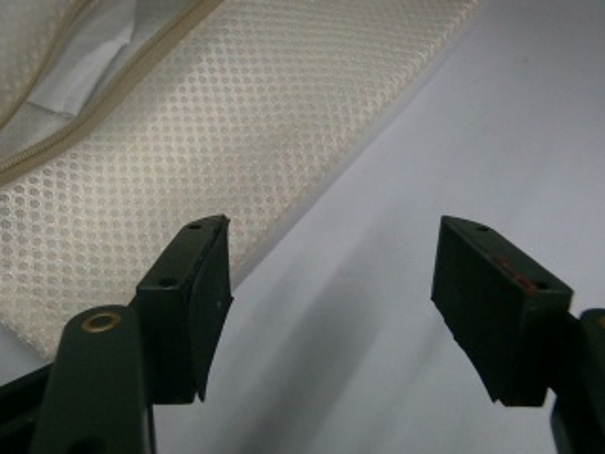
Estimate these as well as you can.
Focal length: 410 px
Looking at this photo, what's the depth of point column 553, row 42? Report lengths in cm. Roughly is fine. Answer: 19 cm.
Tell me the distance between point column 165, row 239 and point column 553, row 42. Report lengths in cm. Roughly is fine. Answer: 19 cm.
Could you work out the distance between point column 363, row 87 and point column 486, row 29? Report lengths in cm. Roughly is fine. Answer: 8 cm.
